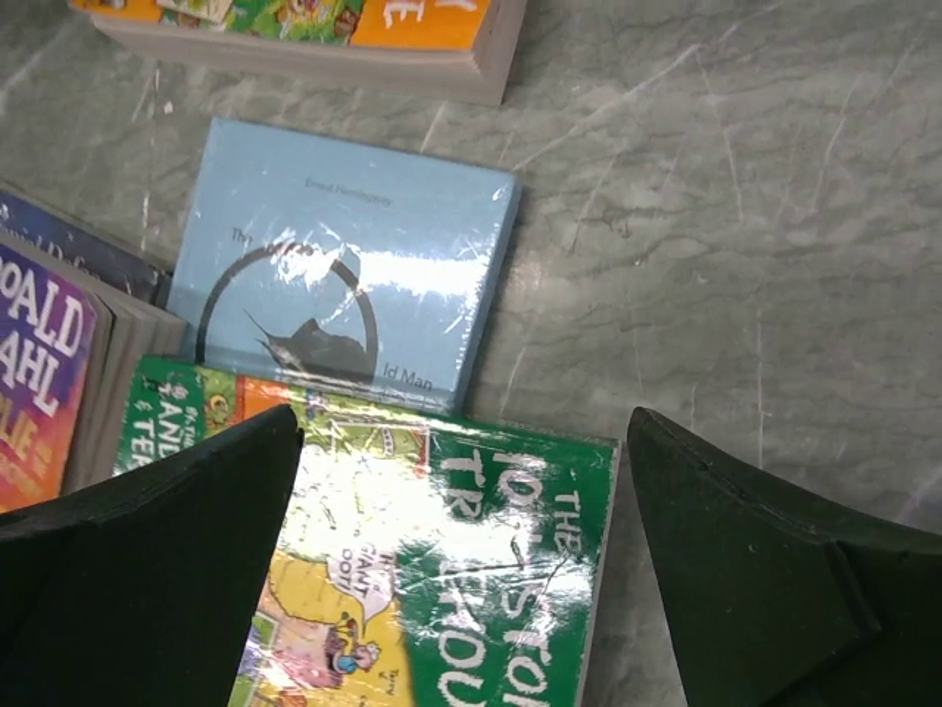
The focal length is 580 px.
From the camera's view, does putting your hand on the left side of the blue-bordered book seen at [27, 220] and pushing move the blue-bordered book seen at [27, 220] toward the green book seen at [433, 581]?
Yes
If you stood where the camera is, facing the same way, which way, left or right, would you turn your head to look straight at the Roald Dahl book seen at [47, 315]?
Left
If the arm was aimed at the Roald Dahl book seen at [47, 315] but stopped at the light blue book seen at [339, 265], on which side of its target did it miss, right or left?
Right
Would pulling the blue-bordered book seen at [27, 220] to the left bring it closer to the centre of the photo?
No
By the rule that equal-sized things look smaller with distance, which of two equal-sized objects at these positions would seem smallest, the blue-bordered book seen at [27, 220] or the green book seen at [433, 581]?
The blue-bordered book
